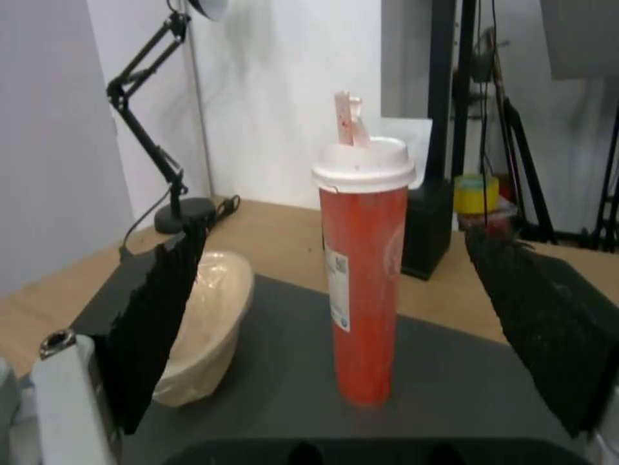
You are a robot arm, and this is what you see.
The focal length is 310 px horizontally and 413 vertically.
Question: What's the depth to point (492,185), in mm? No need to be exact. Don't use digits.
Answer: Eight hundred eleven millimetres.

Question: What distance separates point (108,218) from the cup @ (365,272), in mm? No need to be exact. Don't use digits.
Answer: One thousand one hundred one millimetres.

Question: distance camera the cup @ (365,272)
In mm, please. No need to be exact. Don't use digits.
Answer: Two hundred sixty-three millimetres.

